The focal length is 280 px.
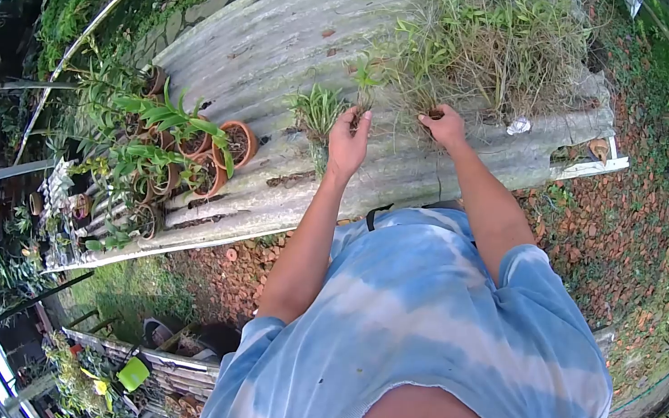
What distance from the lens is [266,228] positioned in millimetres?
926

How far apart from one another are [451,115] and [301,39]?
1.794ft

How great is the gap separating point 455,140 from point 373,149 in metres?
0.31

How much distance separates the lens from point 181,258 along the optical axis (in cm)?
176.6

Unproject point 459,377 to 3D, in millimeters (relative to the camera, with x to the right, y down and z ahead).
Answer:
(91, 124, 161)

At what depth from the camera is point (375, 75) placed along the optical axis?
71.0cm

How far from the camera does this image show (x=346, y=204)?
2.761 ft

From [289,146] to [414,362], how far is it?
760 mm

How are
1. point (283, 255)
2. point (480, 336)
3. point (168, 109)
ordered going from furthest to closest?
point (168, 109) > point (283, 255) > point (480, 336)

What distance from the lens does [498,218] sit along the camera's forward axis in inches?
14.01

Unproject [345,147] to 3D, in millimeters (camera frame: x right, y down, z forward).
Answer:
(19, -107, 476)

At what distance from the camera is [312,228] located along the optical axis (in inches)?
17.36

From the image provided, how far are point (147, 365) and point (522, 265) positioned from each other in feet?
6.54

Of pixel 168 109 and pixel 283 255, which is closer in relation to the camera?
pixel 283 255

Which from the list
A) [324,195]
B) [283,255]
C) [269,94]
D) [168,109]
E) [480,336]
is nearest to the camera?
[480,336]

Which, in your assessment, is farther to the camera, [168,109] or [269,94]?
[269,94]

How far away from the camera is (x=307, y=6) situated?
2.437ft

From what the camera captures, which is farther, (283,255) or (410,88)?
(410,88)

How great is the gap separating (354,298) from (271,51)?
848 millimetres

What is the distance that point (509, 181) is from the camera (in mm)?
692

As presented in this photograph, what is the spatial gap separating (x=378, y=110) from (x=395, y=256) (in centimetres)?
51.4

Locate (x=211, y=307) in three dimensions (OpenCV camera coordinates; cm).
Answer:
(-89.3, 70.3, 178.0)

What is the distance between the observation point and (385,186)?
79.6 centimetres
